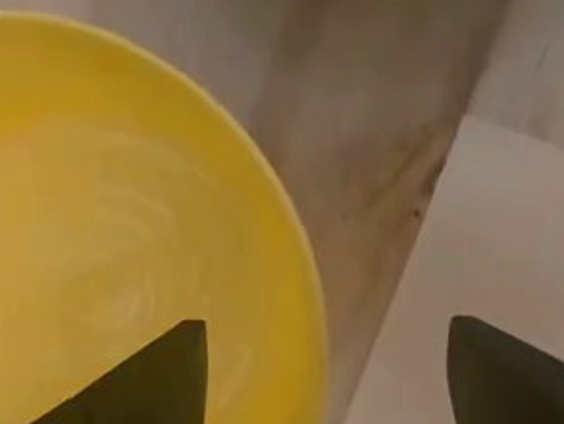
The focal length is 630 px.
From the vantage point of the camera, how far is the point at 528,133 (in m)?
0.14

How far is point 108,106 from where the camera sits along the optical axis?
14.2 cm

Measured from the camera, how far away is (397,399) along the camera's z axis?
0.15 metres

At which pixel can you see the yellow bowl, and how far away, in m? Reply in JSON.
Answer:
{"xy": [18, 272], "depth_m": 0.153}

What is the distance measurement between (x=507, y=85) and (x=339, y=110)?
0.123 ft

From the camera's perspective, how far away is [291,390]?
0.12 metres

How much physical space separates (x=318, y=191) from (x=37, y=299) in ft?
0.24

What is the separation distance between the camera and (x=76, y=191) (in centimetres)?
15.0

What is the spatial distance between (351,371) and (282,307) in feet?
0.09

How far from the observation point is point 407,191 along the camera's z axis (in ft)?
0.47

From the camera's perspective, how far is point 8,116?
140 millimetres

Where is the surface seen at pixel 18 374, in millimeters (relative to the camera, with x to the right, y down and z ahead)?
(-66, 41, 154)

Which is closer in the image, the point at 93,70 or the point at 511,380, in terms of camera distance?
the point at 511,380

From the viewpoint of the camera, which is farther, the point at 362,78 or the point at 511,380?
the point at 362,78

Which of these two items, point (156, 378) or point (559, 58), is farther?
point (559, 58)

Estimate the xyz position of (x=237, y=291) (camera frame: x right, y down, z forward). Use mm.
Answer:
(-10, 19, 146)

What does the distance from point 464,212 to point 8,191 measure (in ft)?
0.35

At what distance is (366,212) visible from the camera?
0.479 feet
